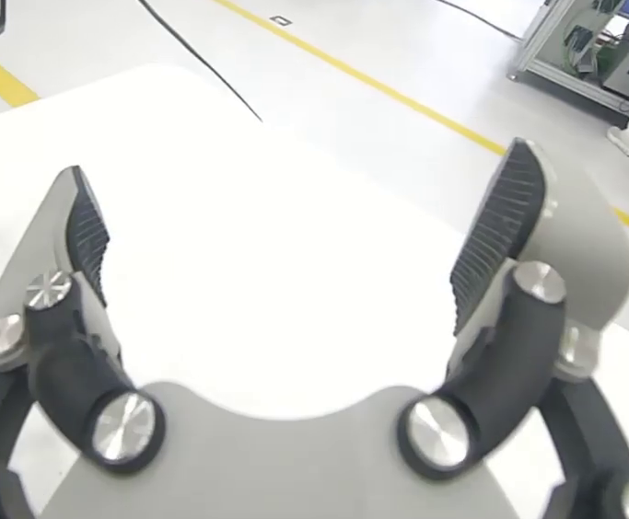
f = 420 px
Distance of pixel (484, 41) from the lens, in feet?
=> Approximately 10.7 feet.
Distance of pixel (528, 54) from the lens, in feet?
=> Approximately 8.8 feet.
Distance of pixel (517, 88) from the lens, in feet?
=> Approximately 9.0 feet.
Distance of pixel (494, 401) from the lens, in feet?
=> Approximately 0.2 feet.
